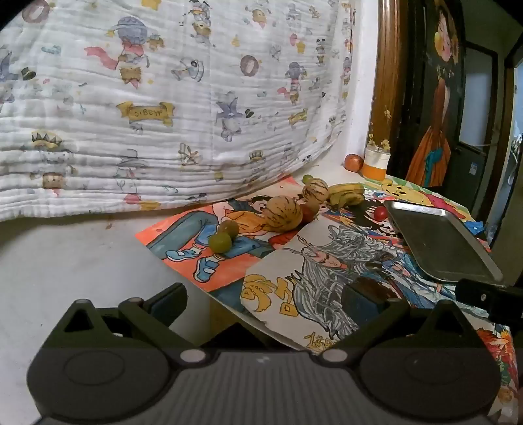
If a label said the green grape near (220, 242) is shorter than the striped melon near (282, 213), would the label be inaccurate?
no
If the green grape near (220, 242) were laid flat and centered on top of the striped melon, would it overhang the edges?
no
